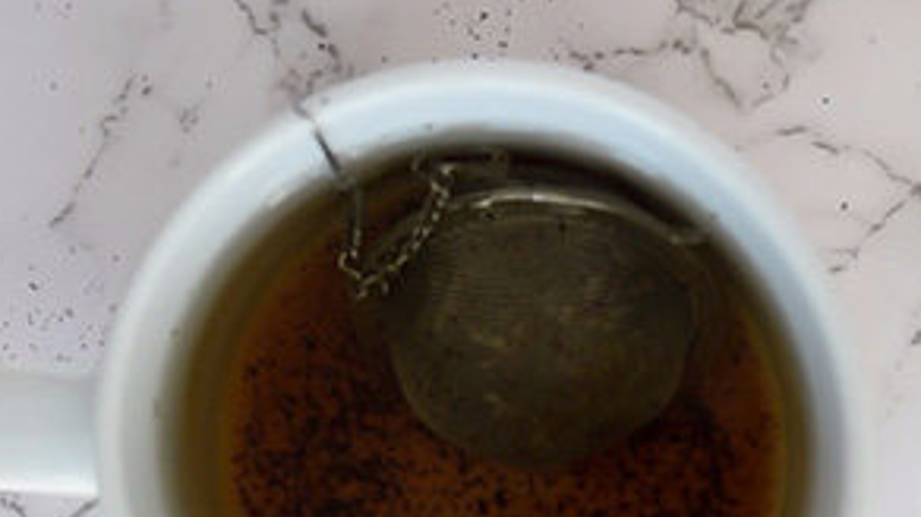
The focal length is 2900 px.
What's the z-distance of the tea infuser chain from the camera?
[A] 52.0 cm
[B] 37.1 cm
B
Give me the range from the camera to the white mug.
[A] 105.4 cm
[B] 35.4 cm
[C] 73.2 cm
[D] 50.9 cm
B
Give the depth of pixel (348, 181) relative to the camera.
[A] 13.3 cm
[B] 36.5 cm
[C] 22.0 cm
B
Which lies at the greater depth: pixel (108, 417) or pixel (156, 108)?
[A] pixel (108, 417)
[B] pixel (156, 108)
B
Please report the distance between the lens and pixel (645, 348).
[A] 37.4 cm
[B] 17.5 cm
A
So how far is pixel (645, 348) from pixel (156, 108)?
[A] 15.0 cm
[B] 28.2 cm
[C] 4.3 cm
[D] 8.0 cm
D
